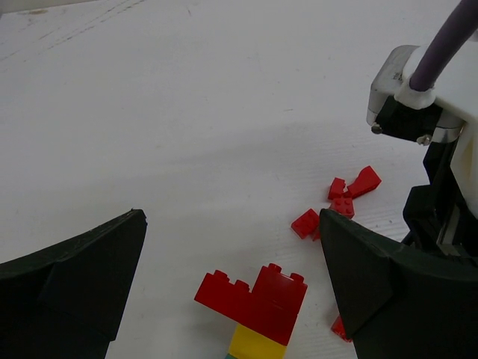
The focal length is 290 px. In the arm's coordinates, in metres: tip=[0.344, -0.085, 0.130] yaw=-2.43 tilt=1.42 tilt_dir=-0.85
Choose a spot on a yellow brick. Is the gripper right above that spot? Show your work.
Yellow brick: at (249, 344)
Where the gripper would land: (244, 271)
Offset right in the picture ~ 0.006 m
Offset up in the picture ~ -0.057 m
Picture right, in the arm's axes = (cos(yaw), sin(yaw)) = (cos(-2.43), sin(-2.43)) = (-0.757, -0.653)
Picture up, in the arm's axes = (-sin(yaw), cos(yaw)) = (0.653, -0.757)
Move = offset right * picture right + offset up * picture up = 0.006 * (-0.757, -0.653) + (-0.057) * (0.653, -0.757) = (-0.042, 0.039) m
New position = tip + move = (0.344, -0.085) + (-0.042, 0.039) = (0.302, -0.046) m
Length of the move = sqrt((-0.042)**2 + 0.039**2) = 0.057 m
Lined up (within 0.02 m)? 0.057 >= 0.02, so no
